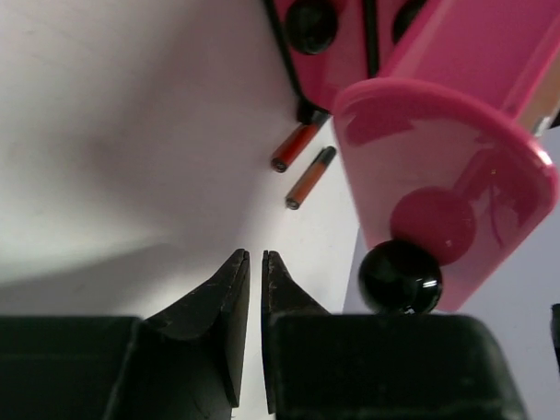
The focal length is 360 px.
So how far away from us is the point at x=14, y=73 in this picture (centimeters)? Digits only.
9.9
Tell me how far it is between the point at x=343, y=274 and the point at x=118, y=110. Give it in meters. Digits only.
0.533
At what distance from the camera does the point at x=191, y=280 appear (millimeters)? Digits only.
200
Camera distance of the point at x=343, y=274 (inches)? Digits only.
24.3
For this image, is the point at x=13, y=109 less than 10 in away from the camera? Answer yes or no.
Yes.
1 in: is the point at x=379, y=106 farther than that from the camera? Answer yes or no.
Yes.
